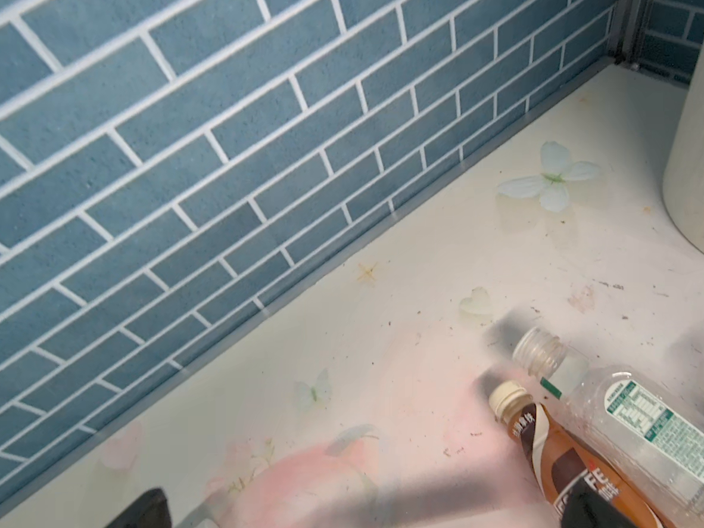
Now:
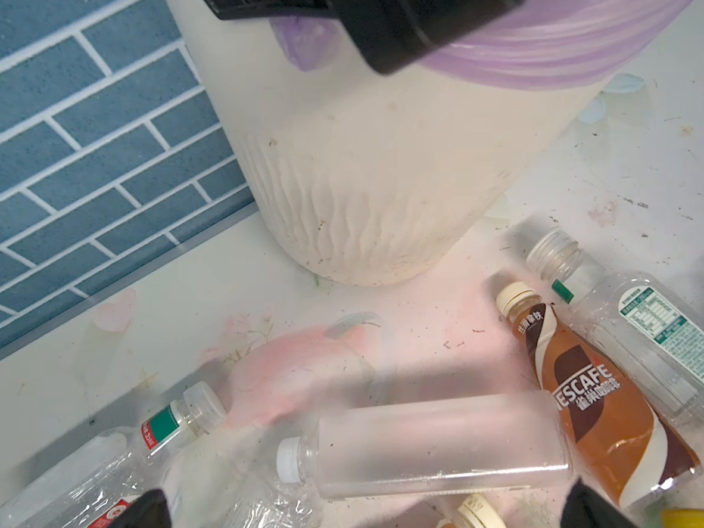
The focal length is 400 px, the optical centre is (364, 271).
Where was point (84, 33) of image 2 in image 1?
[88, 208]
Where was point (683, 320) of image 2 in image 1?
[669, 414]
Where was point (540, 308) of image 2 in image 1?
[531, 409]
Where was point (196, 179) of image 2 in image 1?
[195, 309]
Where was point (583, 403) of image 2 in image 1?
hidden
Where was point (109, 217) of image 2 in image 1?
[115, 357]
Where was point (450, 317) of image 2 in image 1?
[447, 423]
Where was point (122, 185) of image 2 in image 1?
[126, 327]
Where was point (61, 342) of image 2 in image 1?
[69, 487]
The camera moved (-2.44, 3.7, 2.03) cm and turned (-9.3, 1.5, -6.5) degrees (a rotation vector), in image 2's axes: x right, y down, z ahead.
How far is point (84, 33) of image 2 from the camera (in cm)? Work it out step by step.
In image 1: (88, 208)
Lens distortion: small, but non-square pixels can throw off triangulation
Estimated depth ≈ 30.8 cm
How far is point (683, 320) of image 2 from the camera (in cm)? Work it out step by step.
In image 1: (669, 414)
Lens distortion: small, but non-square pixels can throw off triangulation
Estimated depth ≈ 27.8 cm
